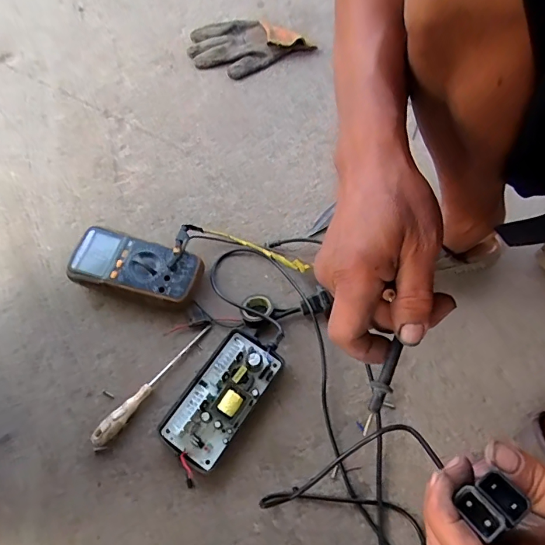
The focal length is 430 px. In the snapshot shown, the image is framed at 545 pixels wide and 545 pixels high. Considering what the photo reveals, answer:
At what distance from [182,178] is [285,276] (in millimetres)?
263

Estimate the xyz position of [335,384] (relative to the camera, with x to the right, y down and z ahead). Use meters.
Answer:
(0.084, 0.149, 0.577)

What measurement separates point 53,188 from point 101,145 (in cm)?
11.3

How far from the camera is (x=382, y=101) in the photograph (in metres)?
0.300

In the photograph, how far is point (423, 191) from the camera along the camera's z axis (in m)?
0.276

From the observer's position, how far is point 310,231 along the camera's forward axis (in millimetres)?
675

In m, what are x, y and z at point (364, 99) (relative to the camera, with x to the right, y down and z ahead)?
(0.066, -0.124, 0.310)

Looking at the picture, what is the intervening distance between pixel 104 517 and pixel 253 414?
211 mm

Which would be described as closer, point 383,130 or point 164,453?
point 383,130

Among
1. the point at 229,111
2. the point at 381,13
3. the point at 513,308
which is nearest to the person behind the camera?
the point at 381,13

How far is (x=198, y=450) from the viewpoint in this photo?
0.536 m

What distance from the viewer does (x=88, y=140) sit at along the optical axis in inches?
30.65

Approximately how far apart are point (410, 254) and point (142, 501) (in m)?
0.455

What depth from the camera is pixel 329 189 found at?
2.346 feet

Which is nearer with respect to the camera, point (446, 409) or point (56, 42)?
point (446, 409)

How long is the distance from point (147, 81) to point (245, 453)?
68.2cm

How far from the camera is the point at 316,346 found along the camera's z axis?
594 millimetres

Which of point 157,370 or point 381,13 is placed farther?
point 157,370

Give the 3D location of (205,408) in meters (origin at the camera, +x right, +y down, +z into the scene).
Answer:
(-0.083, 0.170, 0.540)

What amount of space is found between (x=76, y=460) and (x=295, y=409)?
28.8 centimetres

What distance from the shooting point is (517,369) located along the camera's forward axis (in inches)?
22.41

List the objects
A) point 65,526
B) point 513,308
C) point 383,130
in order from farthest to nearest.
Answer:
1. point 513,308
2. point 65,526
3. point 383,130

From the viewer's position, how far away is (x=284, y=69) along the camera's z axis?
0.829m
